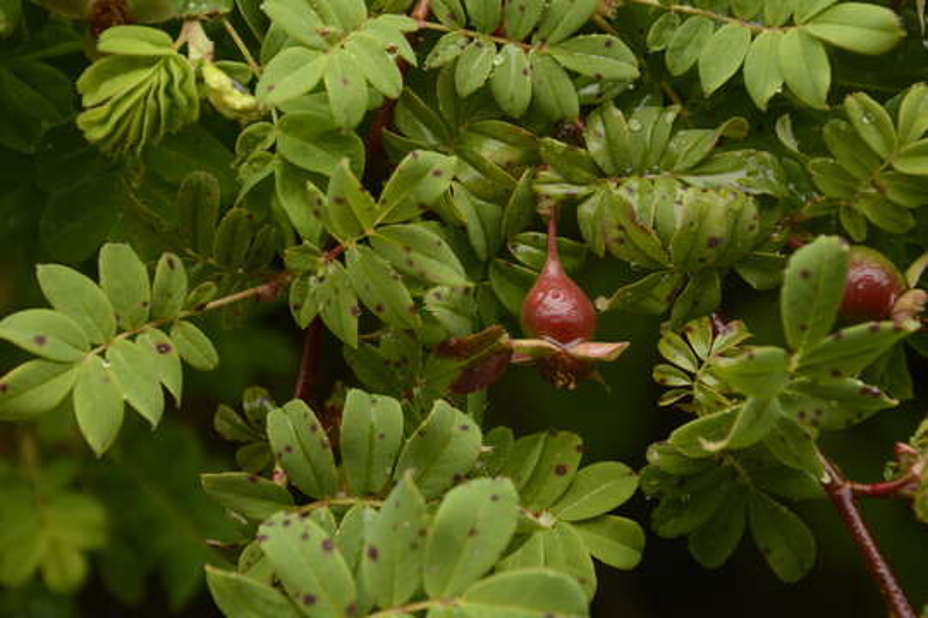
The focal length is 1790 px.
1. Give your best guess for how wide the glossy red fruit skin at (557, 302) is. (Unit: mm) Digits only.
9
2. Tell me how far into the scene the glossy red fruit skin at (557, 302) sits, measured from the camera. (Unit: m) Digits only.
0.248
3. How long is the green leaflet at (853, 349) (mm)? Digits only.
15
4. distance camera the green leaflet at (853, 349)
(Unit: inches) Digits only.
8.4
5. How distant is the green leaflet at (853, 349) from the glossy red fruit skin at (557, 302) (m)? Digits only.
0.048
